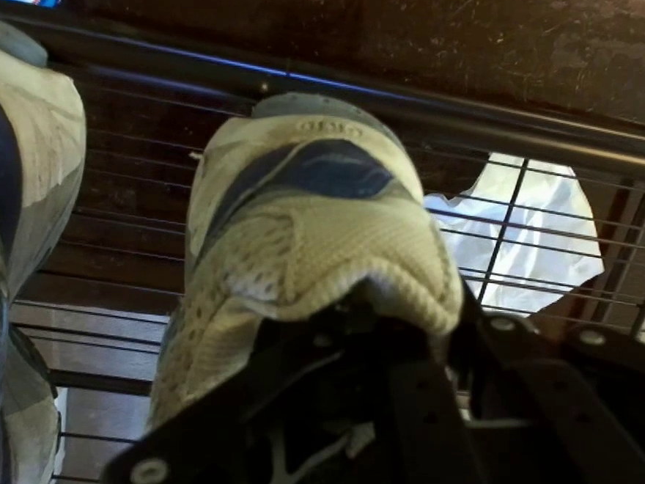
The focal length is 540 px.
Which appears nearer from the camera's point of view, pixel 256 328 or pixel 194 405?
pixel 194 405

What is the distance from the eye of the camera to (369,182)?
13.6 cm

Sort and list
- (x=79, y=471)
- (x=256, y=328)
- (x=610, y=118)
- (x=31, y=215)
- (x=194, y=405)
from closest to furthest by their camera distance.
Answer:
(x=194, y=405) < (x=256, y=328) < (x=31, y=215) < (x=610, y=118) < (x=79, y=471)

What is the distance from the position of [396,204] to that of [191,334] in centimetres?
5.9

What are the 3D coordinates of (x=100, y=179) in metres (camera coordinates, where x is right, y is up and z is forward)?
(-0.229, 0.065, 0.557)

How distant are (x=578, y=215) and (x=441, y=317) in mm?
526

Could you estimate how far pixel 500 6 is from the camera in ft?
1.654

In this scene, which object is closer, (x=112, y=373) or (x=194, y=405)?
(x=194, y=405)

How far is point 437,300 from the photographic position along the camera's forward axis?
12.3cm

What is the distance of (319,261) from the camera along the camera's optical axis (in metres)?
0.118

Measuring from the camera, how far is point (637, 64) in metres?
0.531

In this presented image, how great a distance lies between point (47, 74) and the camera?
7.69 inches

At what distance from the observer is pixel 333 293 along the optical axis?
0.382 ft

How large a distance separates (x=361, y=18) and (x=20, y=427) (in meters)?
0.429

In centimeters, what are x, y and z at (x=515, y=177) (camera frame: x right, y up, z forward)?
(20.3, 6.8, 56.5)

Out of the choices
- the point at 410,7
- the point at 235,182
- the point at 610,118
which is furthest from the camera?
the point at 610,118

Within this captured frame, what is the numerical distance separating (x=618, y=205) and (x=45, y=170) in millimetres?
589

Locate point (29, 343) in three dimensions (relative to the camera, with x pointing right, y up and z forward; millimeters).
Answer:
(-136, -47, 250)

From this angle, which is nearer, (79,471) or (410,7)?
(410,7)

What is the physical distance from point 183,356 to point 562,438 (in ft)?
0.284

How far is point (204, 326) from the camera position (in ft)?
0.426

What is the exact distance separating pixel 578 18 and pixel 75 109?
48.5 centimetres

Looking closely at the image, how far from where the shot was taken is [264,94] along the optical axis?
0.217 meters
